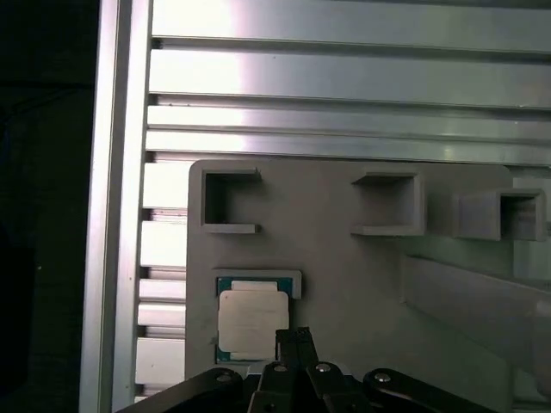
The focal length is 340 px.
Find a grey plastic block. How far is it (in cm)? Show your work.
Pixel: (517, 215)
Edges: (500, 189), (500, 239)
Span in pixels = 239 − 189 = 50 px
Physical span ≈ 2.8 cm
Depth = focal length × physical span / span in pixels = 340 × 2.8 / 50 = 19.0 cm
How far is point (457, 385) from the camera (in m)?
0.225
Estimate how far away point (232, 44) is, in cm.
23.9
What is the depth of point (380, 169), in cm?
19.1
